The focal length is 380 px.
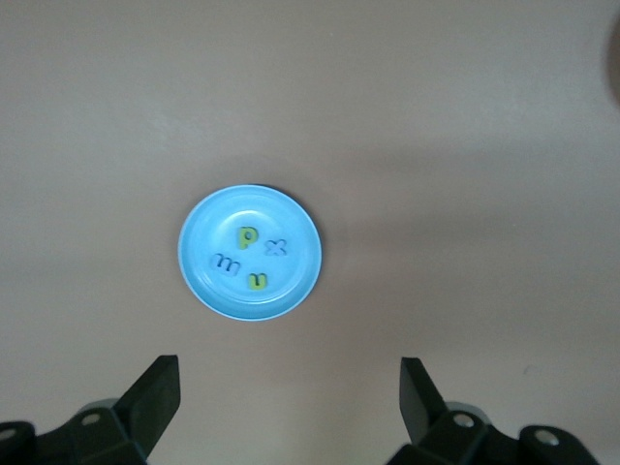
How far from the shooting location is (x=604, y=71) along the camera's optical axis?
508 millimetres

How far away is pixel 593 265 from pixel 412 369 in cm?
59.4

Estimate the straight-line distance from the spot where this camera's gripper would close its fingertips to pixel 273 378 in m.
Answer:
0.475

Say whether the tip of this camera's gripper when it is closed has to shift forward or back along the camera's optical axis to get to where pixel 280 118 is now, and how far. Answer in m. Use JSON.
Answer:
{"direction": "forward", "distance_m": 0.346}

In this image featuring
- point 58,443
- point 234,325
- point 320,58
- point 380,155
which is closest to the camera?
point 58,443

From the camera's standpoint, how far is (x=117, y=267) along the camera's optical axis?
21.77 inches

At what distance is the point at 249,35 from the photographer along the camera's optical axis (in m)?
0.483

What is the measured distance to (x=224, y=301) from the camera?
21.93 inches

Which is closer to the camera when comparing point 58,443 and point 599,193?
point 58,443

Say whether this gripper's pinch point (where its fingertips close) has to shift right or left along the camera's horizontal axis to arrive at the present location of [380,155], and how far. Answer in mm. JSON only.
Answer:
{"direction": "right", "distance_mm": 104}

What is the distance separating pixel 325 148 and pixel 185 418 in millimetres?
494

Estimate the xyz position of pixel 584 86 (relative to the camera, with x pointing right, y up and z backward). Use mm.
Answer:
(373, 206, -512)

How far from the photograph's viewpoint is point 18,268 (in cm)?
54.8

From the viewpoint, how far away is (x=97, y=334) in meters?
0.578

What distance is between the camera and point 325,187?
53.5 centimetres

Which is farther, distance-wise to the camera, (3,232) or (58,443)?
(3,232)

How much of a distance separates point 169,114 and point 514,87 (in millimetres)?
472

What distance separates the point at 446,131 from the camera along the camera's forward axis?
1.710ft

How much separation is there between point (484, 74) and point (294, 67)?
0.841 ft

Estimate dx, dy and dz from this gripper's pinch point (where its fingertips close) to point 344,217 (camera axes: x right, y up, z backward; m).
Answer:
(0.056, 0.090, -0.382)

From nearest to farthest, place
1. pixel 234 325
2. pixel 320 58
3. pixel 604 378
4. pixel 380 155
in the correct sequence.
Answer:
pixel 320 58, pixel 380 155, pixel 234 325, pixel 604 378

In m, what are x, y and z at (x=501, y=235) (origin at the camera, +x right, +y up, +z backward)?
(0.283, 0.001, -0.561)

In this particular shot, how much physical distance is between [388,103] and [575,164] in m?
0.289

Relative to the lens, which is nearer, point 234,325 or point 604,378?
point 234,325

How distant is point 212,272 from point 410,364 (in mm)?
448

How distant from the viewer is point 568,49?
49.9 cm

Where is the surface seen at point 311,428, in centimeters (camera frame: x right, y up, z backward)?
(-0.3, -32.4, -63.1)
